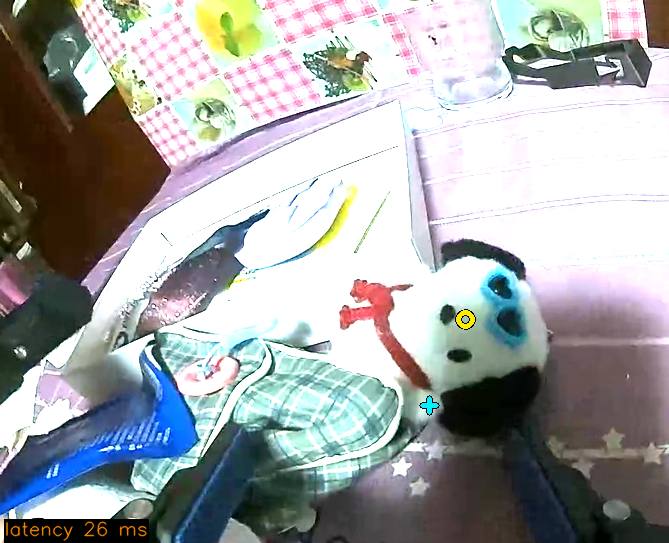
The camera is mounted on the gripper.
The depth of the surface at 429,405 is 11.9 cm.
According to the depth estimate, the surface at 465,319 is 11.4 cm from the camera.
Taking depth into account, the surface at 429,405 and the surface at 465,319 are 3.0 cm apart.
